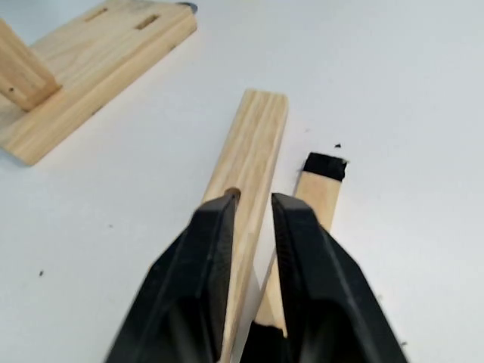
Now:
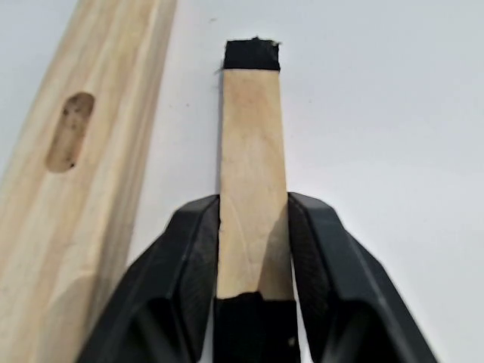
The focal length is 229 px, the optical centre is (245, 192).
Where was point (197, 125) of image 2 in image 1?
hidden
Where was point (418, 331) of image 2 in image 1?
on the gripper
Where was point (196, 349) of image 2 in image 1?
on the gripper
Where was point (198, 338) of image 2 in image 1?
on the gripper
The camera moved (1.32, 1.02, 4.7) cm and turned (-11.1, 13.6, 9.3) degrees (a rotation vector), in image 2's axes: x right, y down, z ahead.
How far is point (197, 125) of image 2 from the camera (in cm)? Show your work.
Same point in image 1: hidden, so can't triangulate
Depth by eye ~ 10.7 cm
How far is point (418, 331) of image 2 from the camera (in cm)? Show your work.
Same point in image 1: it moves with the camera, so can't triangulate
Depth by eye ~ 5.1 cm
